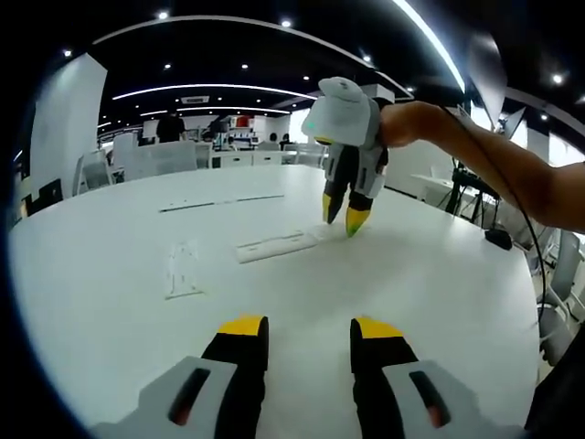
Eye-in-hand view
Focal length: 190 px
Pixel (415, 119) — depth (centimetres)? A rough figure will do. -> About 18 cm.
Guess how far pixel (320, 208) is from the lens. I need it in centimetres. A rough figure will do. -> Maybe 40 cm.
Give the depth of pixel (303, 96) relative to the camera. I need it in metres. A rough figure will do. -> Looks like 4.80 m.
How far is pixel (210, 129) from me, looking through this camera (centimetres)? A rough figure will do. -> About 472 cm.
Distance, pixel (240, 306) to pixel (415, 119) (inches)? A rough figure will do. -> They're about 11 in apart.
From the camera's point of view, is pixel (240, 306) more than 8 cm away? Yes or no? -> yes
